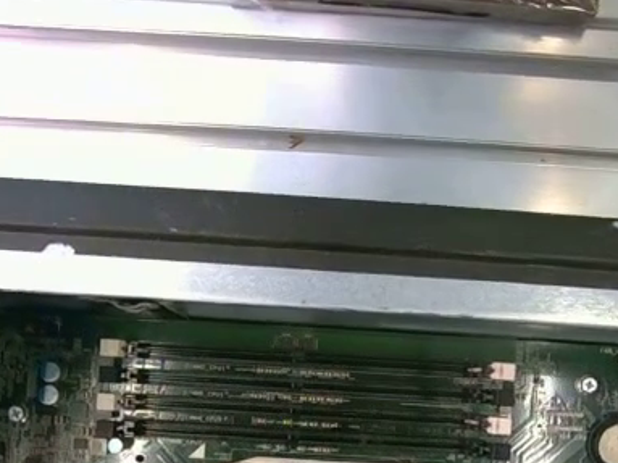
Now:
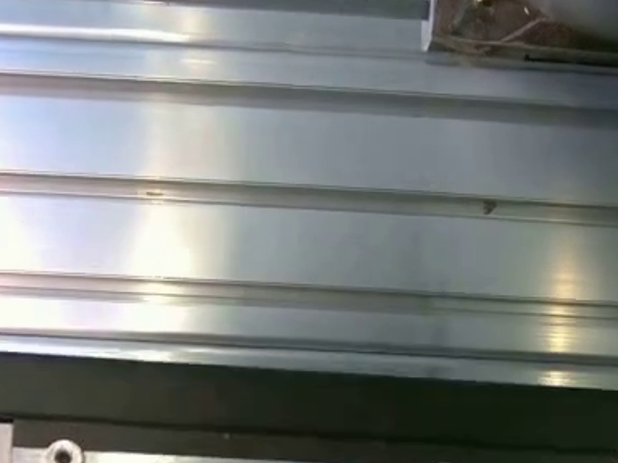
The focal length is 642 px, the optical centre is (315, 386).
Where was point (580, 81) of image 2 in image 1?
[372, 22]
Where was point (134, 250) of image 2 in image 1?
out of view
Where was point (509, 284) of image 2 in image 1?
hidden
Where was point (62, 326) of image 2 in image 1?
out of view
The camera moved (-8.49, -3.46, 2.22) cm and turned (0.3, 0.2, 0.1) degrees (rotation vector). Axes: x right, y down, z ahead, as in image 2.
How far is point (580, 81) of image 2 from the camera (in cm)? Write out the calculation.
Match in image 1: (372, 22)
Lens distortion: small
Corrected for the turn = (372, 22) rotated by (-0.3, -0.2, -0.1) degrees = (369, 26)
Parallax in x = 369 - 580 = -211 px
Pixels from centre = 369 - 315 = 54 px
Depth = (focal length * move right - pixels from centre * move ahead) / parallax = (642 * (-8.49) - 54 * 2.22) / (-211) = (-5450.58 - 119.88) / (-211) = -5570.46 / (-211) = 26.4 cm
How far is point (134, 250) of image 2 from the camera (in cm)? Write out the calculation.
Match in image 1: out of view, so can't triangulate
Estimated depth ≈ 24.9 cm
